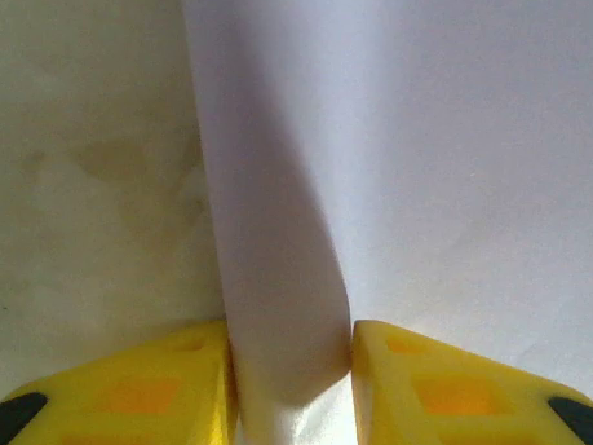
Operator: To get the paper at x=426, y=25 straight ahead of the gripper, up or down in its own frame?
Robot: up
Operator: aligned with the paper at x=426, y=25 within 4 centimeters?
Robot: no
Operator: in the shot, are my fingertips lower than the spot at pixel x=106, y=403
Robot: no
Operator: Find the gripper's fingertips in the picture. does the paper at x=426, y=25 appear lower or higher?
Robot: higher
